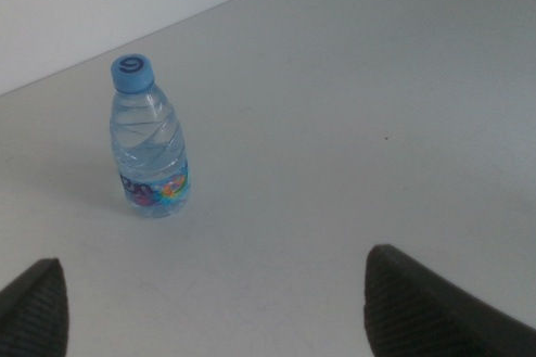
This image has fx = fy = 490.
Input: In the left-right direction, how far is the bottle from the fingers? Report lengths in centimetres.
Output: 5.2 to the left
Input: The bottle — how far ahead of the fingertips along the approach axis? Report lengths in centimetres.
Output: 29.9
